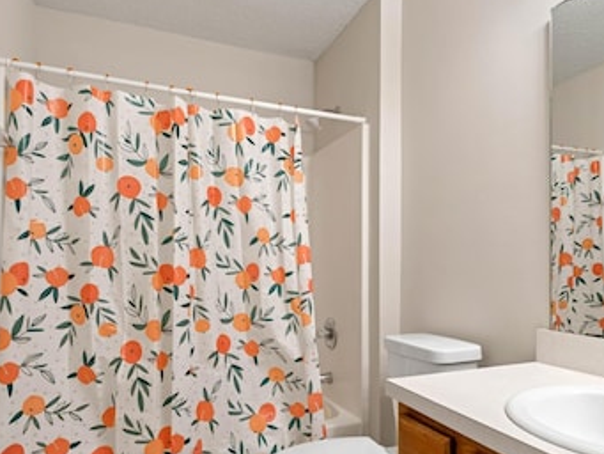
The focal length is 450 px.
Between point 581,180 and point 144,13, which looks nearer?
point 581,180

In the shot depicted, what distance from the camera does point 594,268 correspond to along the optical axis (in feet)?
3.94

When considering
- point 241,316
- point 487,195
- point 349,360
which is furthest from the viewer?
point 349,360

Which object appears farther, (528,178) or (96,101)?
(96,101)

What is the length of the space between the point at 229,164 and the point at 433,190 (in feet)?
2.87

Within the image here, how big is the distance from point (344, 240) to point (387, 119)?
0.68 metres

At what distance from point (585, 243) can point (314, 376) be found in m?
1.23

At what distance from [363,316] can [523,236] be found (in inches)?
37.0

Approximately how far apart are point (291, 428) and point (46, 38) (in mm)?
2322

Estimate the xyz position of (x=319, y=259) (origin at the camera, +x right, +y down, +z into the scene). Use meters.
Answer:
(0.13, 0.22, 2.82)

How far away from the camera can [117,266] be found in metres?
1.80

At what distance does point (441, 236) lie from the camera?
1.85 metres

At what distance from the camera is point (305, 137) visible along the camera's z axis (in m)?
3.01

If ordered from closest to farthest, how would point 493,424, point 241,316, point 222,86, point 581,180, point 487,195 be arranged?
point 493,424, point 581,180, point 487,195, point 241,316, point 222,86

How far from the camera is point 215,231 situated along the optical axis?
6.31 ft

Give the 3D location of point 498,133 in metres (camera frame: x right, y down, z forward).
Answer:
(0.71, -0.33, 1.58)

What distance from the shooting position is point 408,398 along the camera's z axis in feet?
3.36

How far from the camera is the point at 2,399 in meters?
1.60

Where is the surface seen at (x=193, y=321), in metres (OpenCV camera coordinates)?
(-0.42, 0.39, 1.84)

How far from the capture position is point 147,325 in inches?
70.0

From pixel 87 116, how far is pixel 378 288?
4.53 feet

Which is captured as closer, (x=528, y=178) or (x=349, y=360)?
(x=528, y=178)

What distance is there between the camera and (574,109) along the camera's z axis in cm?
128
